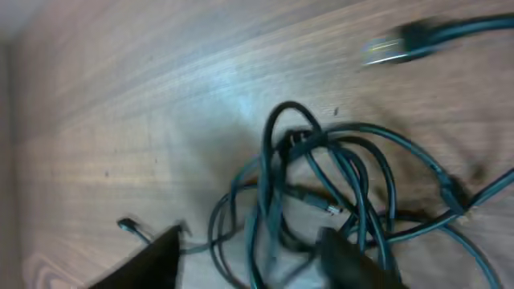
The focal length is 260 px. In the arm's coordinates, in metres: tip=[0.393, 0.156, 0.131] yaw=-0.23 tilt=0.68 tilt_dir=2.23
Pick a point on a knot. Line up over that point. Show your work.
Knot: at (322, 177)
Spot straight below the gripper: (346, 183)
Error right in the image ≈ -0.019 m
Error up in the image ≈ 0.004 m
Image right, in the arm's axes = (cos(yaw), sin(yaw)) = (cos(-0.23), sin(-0.23)) = (0.974, -0.228)
Image up, in the arm's axes = (-sin(yaw), cos(yaw)) = (0.228, 0.974)
Move = error right · image right + error up · image up = -0.019 · (0.974, -0.228) + 0.004 · (0.228, 0.974) = (-0.018, 0.008) m
Goal = tip + move = (0.393, 0.156) + (-0.018, 0.008) = (0.375, 0.164) m
Length of the move = √((-0.018)² + 0.008²) = 0.01970 m
Already lined up (within 0.02 m)? 0.01970 < 0.02, so yes
